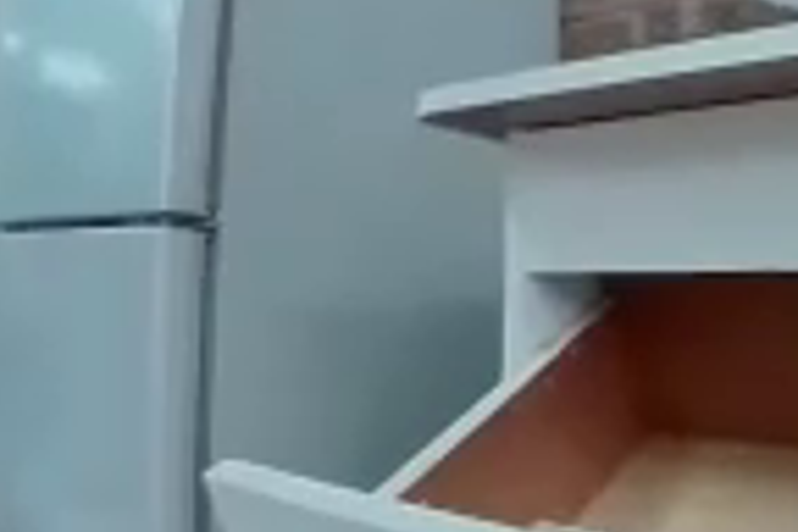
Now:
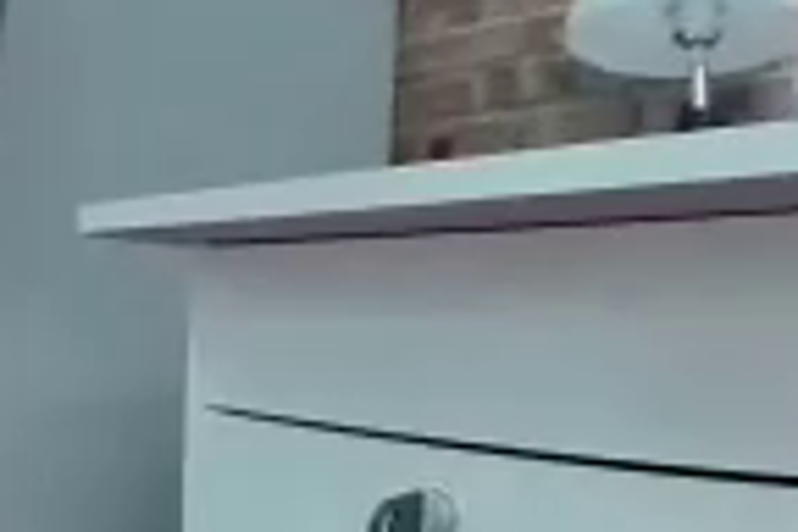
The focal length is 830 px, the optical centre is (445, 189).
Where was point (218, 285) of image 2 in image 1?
[526, 160]
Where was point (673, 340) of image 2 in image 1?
out of view
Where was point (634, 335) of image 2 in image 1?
out of view
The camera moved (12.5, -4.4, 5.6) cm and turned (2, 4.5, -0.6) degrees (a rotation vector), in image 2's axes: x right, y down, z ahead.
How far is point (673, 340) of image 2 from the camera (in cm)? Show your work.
Match in image 1: out of view, so can't triangulate
Estimated depth: about 25.3 cm
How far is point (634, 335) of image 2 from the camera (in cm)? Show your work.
Match in image 1: out of view, so can't triangulate
Estimated depth: about 26.2 cm
